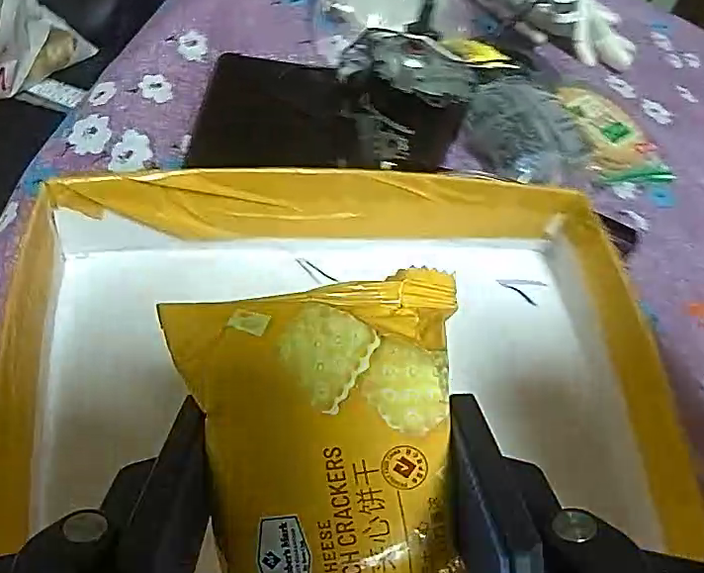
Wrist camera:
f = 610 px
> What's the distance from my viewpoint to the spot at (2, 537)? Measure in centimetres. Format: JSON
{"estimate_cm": 14.3}
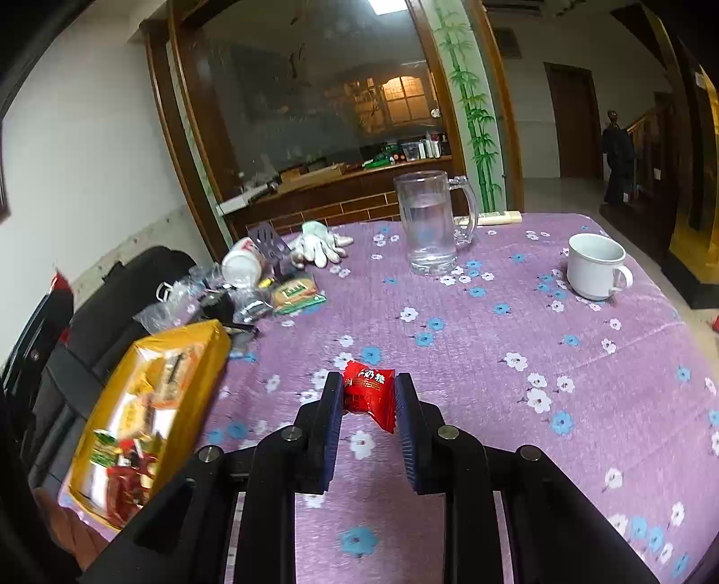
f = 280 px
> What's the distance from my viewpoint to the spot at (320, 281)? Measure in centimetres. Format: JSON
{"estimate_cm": 47.1}
